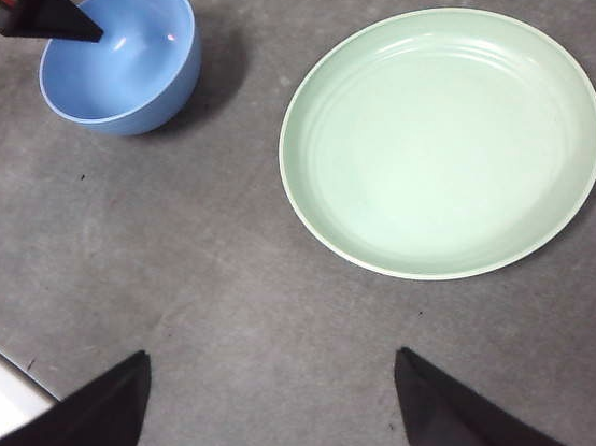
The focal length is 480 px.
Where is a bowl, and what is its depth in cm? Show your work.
Pixel: (124, 73)
Edge pixels: (40, 63), (199, 63)
Size in pixels = 199 - 40 = 159 px
Actual size ≈ 13.0 cm
Distance from the camera = focal length · actual size / size in pixels = 480 · 13.0 / 159 = 39.2 cm
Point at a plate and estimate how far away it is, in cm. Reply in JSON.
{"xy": [441, 138], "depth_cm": 33.8}
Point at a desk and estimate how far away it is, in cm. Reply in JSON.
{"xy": [242, 293], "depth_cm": 34.4}
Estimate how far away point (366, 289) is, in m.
0.322
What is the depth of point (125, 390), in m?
0.103
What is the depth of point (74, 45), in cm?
41.3
